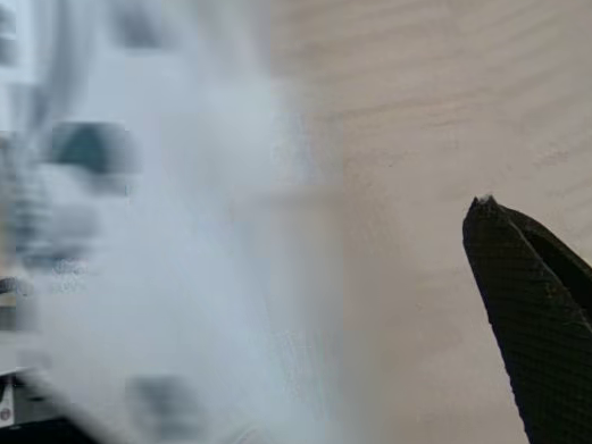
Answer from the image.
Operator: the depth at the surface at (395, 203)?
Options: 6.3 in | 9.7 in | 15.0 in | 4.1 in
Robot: 9.7 in
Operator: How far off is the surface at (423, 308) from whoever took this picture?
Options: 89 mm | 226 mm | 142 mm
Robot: 226 mm
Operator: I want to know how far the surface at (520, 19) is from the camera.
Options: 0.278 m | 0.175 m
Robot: 0.278 m
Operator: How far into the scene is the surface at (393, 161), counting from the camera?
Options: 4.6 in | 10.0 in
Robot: 10.0 in
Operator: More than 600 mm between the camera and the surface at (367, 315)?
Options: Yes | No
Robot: No
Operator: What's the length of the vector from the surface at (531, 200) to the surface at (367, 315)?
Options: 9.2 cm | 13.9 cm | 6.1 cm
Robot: 6.1 cm
